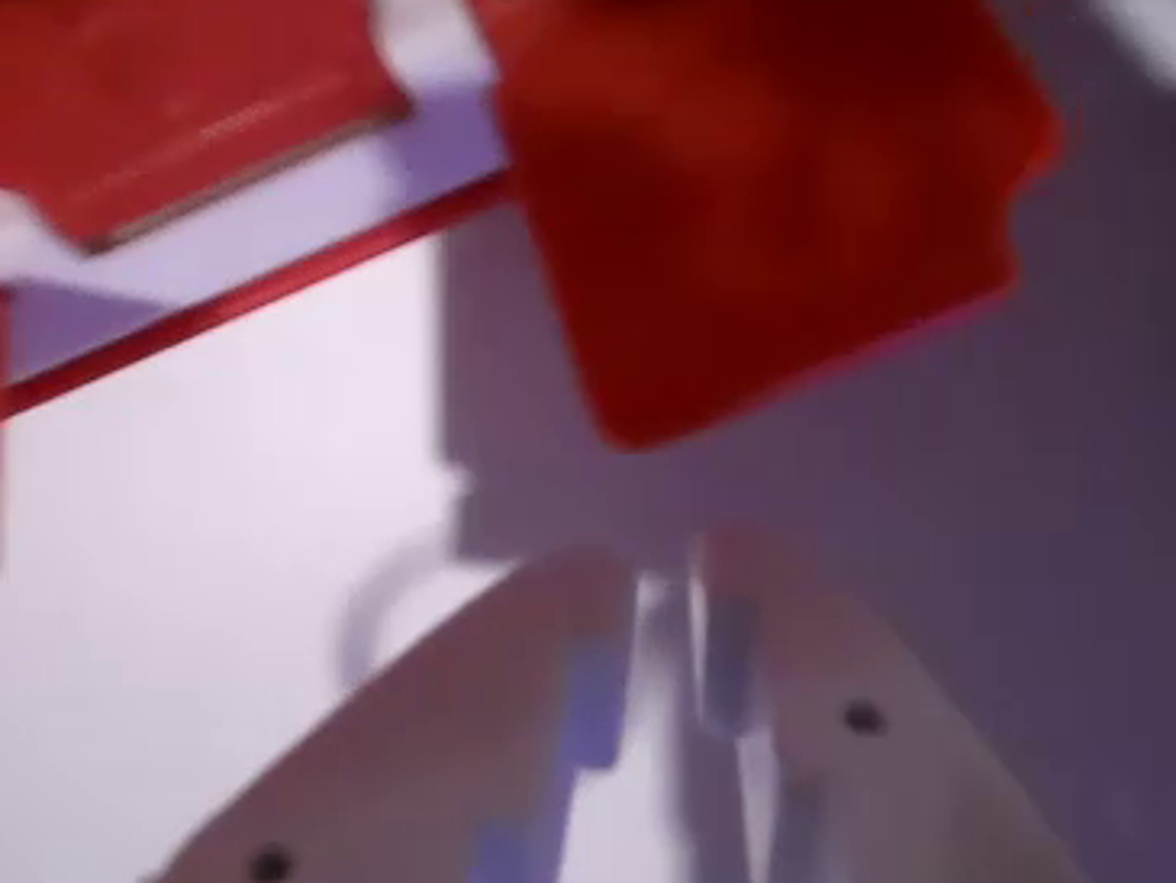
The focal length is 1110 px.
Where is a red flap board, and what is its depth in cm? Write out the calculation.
Location: (771, 111)
Edge pixels: (531, 216), (982, 2)
Span in pixels = √((982 - 531)² + (216 - 2)²) = 499 px
Actual span ≈ 2.8 cm
Distance from the camera = focal length · actual span / span in pixels = 1110 · 2.8 / 499 = 6.2 cm
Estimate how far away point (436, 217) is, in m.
0.09
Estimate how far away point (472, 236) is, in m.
0.10
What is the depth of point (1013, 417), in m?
0.10
